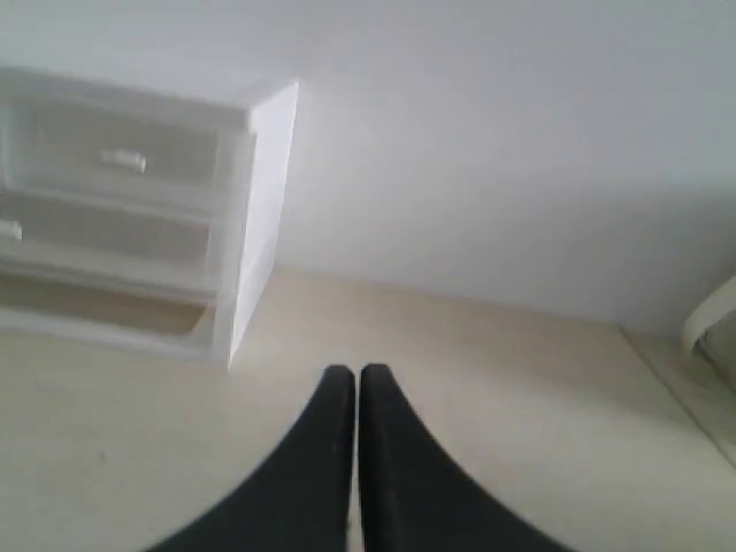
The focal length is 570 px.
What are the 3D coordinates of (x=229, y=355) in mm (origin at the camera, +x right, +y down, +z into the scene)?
(-118, 90, 491)

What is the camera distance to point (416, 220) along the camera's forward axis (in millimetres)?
674

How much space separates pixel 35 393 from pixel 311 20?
426 millimetres

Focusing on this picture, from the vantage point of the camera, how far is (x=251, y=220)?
0.453 metres

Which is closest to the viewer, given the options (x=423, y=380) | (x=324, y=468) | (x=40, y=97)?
(x=324, y=468)

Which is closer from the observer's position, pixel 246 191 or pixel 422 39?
pixel 246 191

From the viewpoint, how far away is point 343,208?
67.1cm

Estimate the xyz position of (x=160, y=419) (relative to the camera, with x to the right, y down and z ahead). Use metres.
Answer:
(-0.149, 0.121, 0.413)

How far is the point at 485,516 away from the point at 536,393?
507 mm

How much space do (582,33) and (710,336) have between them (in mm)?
373

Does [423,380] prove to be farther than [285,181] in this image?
No

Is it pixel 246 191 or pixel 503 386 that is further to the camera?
pixel 503 386

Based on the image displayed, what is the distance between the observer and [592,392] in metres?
0.565

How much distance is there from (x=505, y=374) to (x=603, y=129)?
0.287 m

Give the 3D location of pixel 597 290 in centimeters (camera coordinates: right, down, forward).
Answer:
(28.7, 4.7, 70.8)

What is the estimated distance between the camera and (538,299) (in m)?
0.717

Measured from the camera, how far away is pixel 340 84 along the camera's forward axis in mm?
613

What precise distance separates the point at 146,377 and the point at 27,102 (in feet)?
0.725

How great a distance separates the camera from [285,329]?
0.569m

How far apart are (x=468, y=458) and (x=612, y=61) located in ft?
1.405

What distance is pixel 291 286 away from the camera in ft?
2.182

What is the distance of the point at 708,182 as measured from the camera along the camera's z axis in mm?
641

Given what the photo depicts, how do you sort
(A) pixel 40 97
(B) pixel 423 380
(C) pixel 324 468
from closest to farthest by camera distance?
(C) pixel 324 468, (A) pixel 40 97, (B) pixel 423 380
